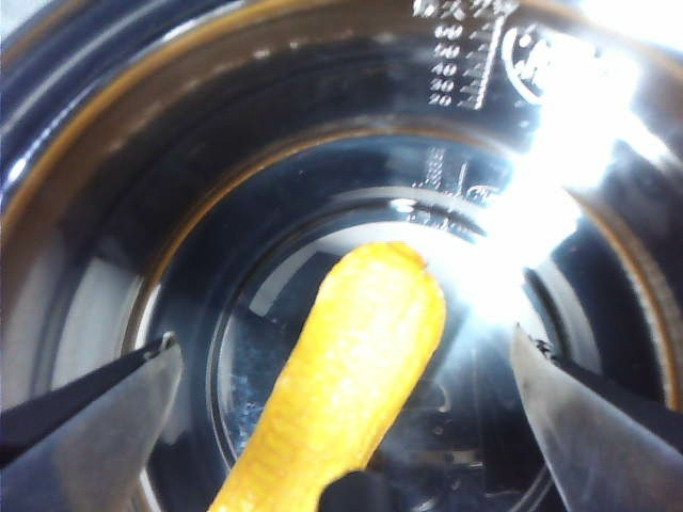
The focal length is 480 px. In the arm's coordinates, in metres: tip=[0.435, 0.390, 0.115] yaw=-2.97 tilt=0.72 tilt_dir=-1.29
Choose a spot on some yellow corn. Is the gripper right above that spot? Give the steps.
Yellow corn: at (370, 335)
Spot straight below the gripper: (350, 348)
Error right in the image ≈ 0.006 m
Error up in the image ≈ 0.004 m
Image right, in the arm's axes = (cos(yaw), sin(yaw)) = (cos(-2.97), sin(-2.97)) = (-0.985, -0.171)
Image up, in the arm's axes = (-sin(yaw), cos(yaw)) = (0.171, -0.985)
Move = error right · image right + error up · image up = 0.006 · (-0.985, -0.171) + 0.004 · (0.171, -0.985) = (-0.005, -0.005) m
Target = tip + move = (0.435, 0.390) + (-0.005, -0.005) = (0.430, 0.385) m
Length of the move = √((-0.005)² + (-0.005)²) = 0.007 m
Lined up (within 0.02 m)? 0.007 < 0.02, so yes
